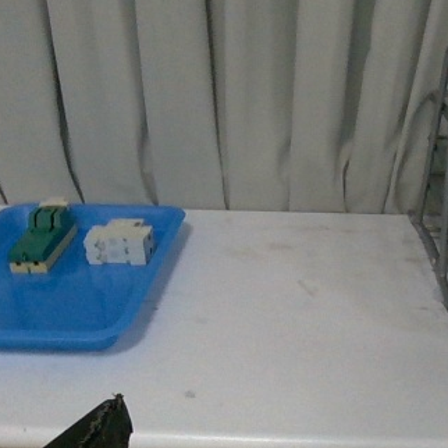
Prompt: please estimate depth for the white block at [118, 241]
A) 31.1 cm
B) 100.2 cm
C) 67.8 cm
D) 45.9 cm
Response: C)

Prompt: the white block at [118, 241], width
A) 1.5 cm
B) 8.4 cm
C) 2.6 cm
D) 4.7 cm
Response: B)

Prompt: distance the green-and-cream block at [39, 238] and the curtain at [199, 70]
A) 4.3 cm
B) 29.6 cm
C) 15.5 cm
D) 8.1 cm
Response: B)

